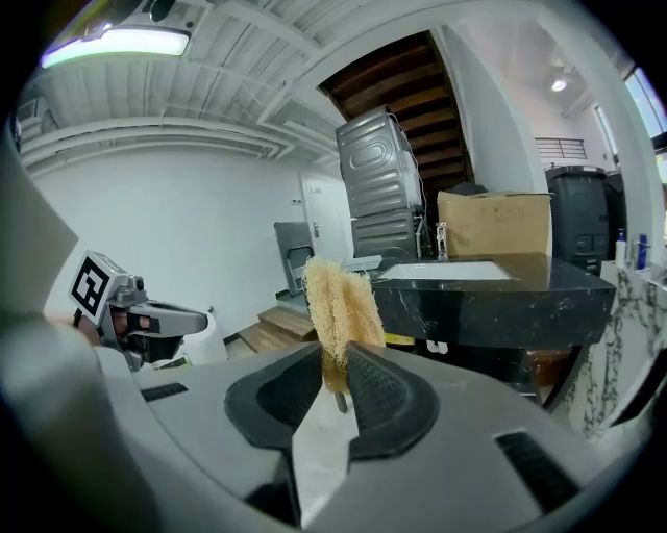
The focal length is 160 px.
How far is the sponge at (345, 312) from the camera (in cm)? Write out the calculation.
Real size ≈ 4.6 cm
Opposite edges: (312, 320), (375, 305)
Apparent size = √((375 − 312)² + (320 − 305)²) = 65 px
Depth = focal length × real size / apparent size = 160 × 4.6 / 65 = 11.3 cm
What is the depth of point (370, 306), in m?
0.109
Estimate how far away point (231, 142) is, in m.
1.557
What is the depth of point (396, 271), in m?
0.598
